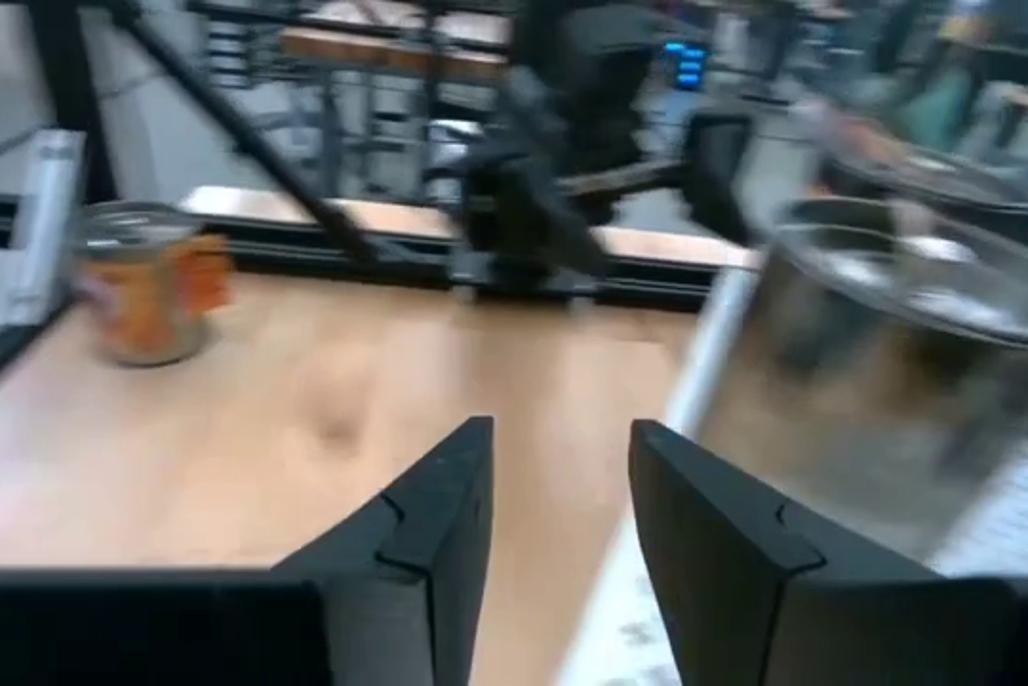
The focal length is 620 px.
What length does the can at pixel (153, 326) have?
11.0 centimeters.

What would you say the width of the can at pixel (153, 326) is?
6.3 centimeters.

